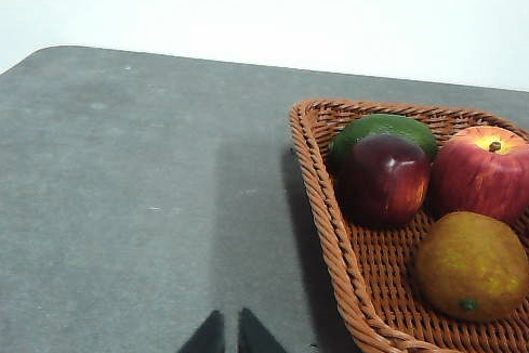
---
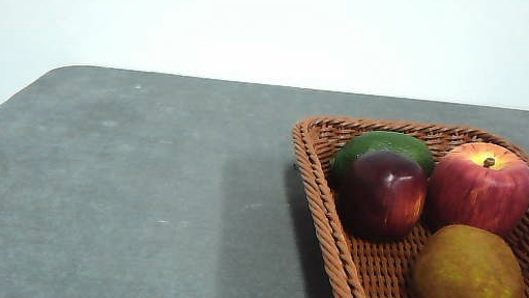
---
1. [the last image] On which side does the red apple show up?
Right
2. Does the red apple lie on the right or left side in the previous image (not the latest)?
Right
